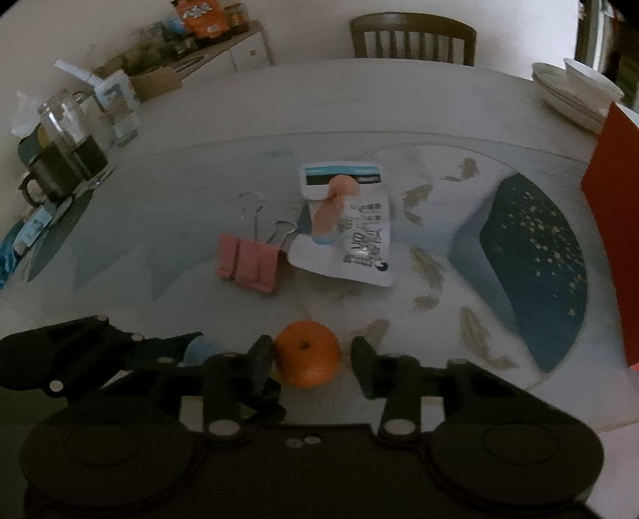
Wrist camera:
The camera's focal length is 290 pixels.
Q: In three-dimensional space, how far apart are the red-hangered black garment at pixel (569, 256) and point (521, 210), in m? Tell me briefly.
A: I don't see any red-hangered black garment in this image.
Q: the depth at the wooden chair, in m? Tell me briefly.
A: I'd say 0.787 meters.
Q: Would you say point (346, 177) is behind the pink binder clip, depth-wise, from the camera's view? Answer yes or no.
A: Yes.
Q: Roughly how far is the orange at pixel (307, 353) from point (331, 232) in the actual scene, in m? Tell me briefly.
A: Approximately 0.096 meters.
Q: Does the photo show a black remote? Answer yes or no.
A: No.
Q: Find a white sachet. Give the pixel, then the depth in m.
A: (347, 236), 0.199 meters
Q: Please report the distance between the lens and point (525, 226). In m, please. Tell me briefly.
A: Maybe 0.197 meters.
